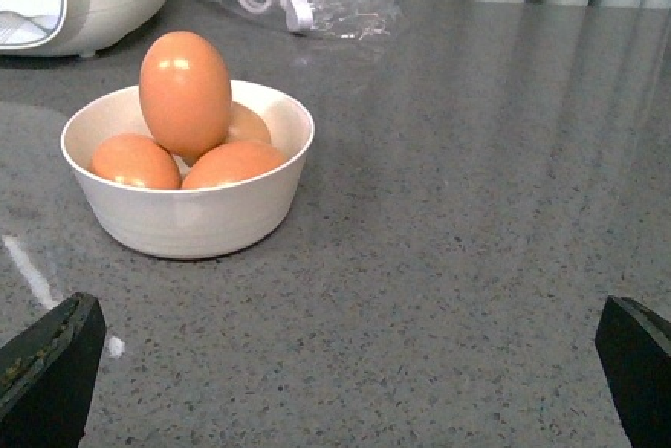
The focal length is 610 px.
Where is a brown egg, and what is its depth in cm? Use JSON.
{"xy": [130, 159], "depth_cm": 27.4}
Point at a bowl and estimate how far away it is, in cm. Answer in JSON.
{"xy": [185, 222], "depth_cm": 25.6}
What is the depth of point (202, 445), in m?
0.20
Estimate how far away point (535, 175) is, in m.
0.35
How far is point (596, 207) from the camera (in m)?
0.33
